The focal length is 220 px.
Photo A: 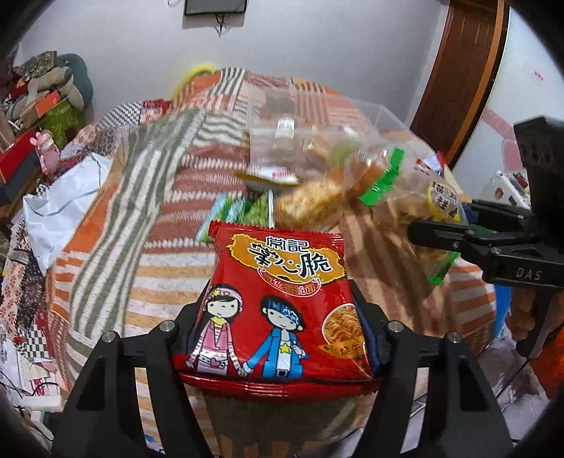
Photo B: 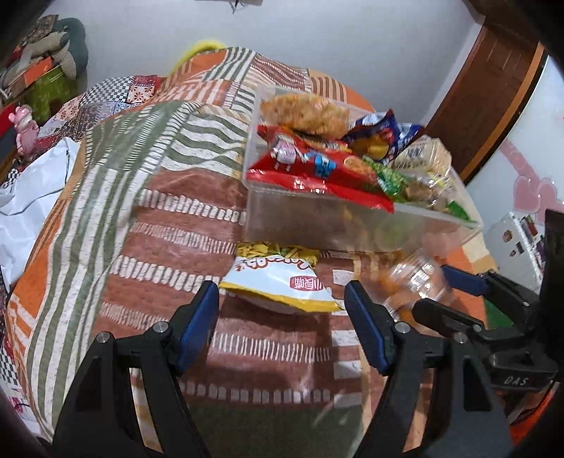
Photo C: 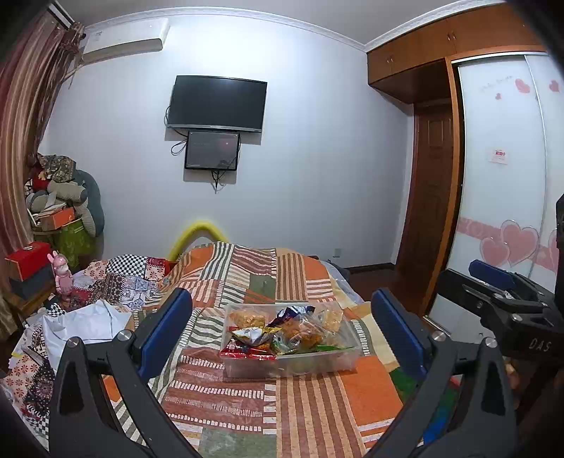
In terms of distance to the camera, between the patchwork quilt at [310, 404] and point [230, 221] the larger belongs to point [230, 221].
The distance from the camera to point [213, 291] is 67.2 cm.
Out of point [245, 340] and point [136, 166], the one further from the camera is point [136, 166].
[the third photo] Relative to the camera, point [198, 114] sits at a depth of 135.0 cm.
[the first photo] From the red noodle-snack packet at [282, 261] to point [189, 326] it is 5.6 cm.
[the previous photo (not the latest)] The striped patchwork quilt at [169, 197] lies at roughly 17.5 cm from the camera.
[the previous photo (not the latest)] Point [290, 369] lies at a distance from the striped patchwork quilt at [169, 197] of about 17.0 cm.
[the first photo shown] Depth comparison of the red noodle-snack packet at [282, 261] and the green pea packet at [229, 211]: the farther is the green pea packet.
